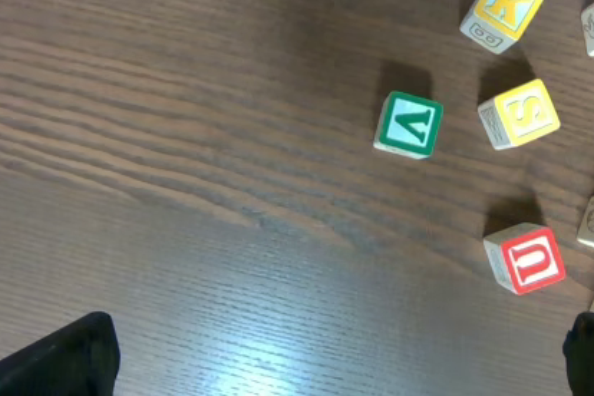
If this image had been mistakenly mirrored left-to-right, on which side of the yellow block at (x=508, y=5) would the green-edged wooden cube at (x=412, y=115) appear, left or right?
right
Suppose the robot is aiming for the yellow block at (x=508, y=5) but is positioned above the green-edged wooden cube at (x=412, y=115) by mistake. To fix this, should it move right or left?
right
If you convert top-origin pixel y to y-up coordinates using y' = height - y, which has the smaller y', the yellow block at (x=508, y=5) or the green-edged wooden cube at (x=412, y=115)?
the green-edged wooden cube
